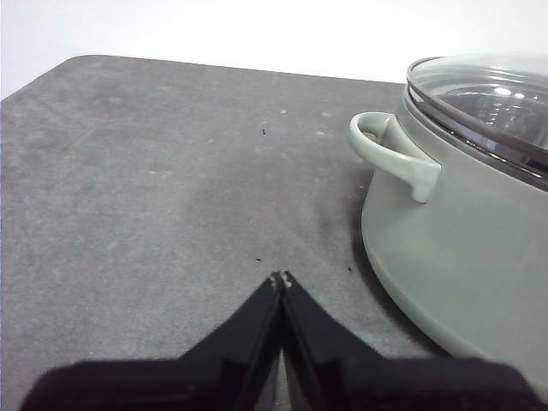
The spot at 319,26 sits 27.5 in from the camera.
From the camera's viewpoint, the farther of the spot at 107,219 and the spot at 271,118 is the spot at 271,118.
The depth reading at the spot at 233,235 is 12.9 in.
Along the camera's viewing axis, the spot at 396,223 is 9.5 in out.
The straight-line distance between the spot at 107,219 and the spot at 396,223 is 9.2 in.
